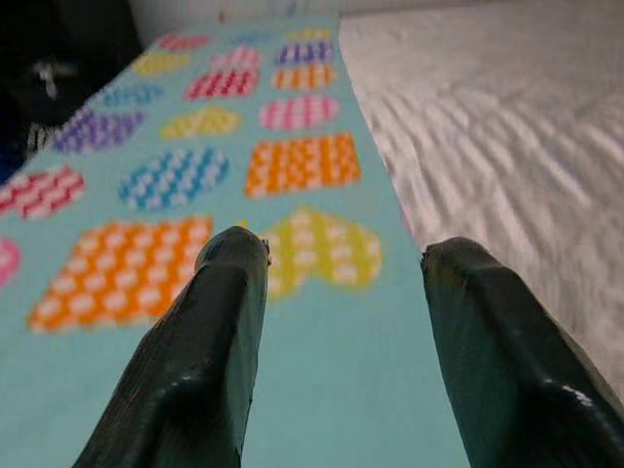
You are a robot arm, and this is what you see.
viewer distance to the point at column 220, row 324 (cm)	6
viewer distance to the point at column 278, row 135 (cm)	59
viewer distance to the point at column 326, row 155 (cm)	52
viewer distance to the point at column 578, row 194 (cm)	41
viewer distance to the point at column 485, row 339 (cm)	7
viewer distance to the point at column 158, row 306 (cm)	33
